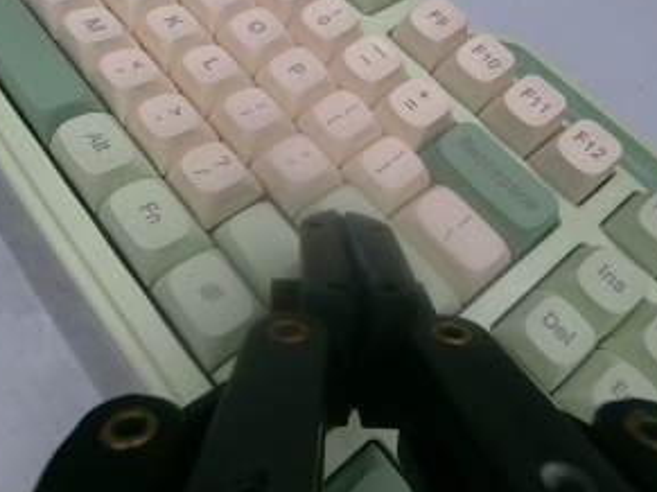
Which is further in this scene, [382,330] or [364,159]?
[364,159]

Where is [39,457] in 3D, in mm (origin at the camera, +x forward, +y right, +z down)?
(106, -65, 47)

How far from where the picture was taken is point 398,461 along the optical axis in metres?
0.092

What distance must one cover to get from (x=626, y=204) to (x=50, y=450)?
0.157 metres

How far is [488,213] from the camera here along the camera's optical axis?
0.125m

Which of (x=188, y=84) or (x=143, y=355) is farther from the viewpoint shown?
(x=188, y=84)

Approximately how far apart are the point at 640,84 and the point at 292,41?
167 mm

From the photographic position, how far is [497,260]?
0.389 feet

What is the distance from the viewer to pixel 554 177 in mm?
135

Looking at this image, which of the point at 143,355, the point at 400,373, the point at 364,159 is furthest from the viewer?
the point at 364,159

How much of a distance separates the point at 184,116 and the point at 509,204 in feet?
0.275

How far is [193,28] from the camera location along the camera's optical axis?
0.442 ft

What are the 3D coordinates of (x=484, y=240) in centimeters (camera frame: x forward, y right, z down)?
(11.9, 3.7, -0.1)

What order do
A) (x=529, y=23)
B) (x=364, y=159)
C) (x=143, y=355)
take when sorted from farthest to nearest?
(x=529, y=23), (x=364, y=159), (x=143, y=355)

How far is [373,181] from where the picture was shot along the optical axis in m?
0.124

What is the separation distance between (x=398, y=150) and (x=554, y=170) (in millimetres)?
43

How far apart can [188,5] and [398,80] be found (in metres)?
0.067

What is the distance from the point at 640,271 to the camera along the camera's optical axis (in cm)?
12.1

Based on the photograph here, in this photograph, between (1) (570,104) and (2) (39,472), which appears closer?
(2) (39,472)

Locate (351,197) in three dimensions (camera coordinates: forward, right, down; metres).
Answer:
(0.120, 0.005, -0.012)

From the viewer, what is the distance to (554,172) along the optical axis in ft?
0.443

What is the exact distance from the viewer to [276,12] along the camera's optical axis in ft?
0.475
